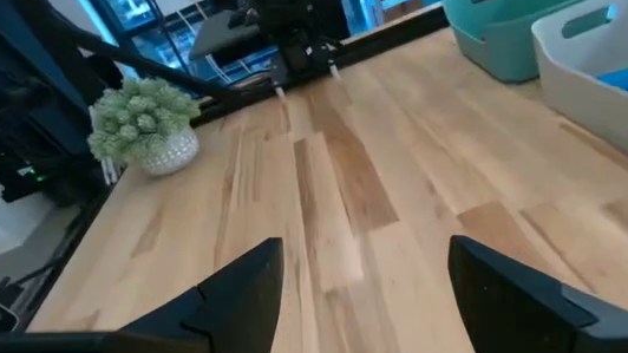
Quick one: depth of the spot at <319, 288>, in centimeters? 30.7 cm
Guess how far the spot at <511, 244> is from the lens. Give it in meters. 0.273 m
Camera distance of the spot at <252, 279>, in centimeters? 7.8 cm
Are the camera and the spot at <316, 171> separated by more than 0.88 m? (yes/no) no
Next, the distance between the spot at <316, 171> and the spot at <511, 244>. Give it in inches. 9.3 in
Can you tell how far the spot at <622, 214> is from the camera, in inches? 10.2 in
